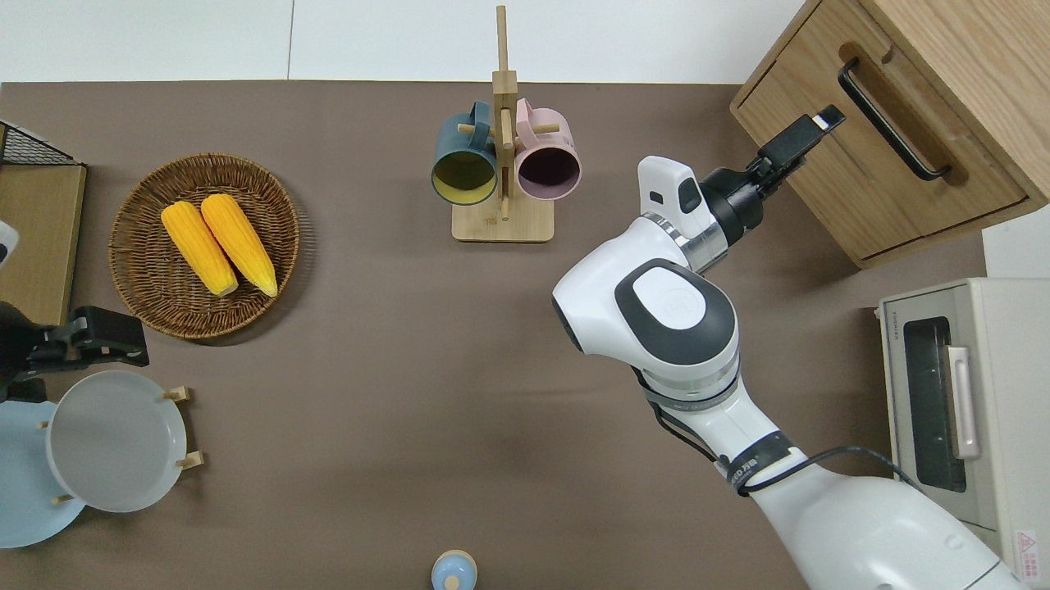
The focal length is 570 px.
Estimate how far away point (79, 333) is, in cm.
42.6
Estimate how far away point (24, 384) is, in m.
0.493
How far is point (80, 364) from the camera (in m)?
0.452
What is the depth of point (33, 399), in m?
0.497
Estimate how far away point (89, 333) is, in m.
0.428
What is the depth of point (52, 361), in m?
0.438
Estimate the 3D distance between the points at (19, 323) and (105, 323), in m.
0.052
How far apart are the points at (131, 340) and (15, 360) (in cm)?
7.6
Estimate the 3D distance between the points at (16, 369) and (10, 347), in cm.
1.9
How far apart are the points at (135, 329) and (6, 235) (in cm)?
13.6
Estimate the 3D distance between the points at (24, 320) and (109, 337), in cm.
5.2
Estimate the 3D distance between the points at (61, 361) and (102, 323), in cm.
4.5
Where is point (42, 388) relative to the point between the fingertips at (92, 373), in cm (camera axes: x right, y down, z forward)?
-4.1, 1.2, -0.6
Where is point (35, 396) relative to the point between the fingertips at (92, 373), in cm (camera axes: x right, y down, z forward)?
-3.6, 1.8, -1.8
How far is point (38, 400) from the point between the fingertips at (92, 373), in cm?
4.4
